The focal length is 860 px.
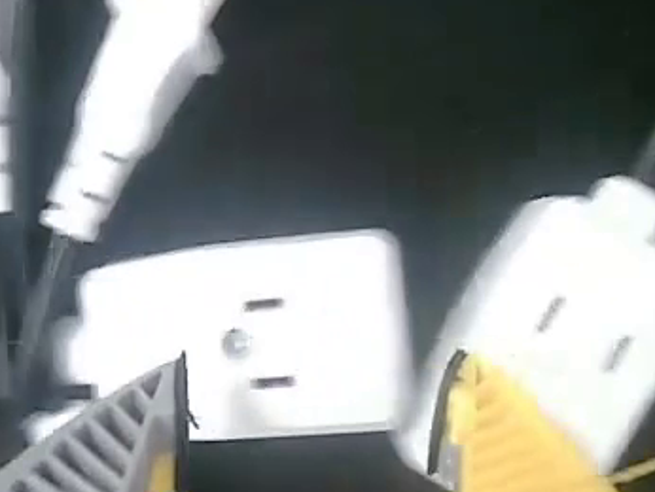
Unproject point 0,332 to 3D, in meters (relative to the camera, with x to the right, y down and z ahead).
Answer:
(-0.057, 0.015, 0.146)

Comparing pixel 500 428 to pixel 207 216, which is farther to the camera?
pixel 207 216

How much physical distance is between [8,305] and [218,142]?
0.046m

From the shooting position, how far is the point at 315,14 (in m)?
0.145

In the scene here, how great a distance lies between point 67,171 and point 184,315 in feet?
0.107

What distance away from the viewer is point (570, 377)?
13.3 centimetres

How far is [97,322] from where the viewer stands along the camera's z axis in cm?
13.1

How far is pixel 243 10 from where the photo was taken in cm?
14.5

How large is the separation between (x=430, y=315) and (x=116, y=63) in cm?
6.6

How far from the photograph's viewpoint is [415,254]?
0.486ft

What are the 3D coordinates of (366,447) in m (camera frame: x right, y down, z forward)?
(0.007, 0.035, 0.151)

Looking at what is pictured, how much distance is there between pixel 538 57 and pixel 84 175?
0.253 ft

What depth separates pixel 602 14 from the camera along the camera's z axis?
0.146 metres

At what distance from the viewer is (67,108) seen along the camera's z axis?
5.69 inches

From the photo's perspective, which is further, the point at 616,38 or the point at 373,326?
the point at 616,38

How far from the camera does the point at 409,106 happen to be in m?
0.147

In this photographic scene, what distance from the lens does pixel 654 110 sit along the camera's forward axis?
0.148 m

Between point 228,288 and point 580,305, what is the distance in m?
0.053

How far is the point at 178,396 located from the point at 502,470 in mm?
45

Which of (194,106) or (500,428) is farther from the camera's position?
(194,106)

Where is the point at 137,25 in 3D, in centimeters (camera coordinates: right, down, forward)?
(-3.0, -3.4, 13.3)
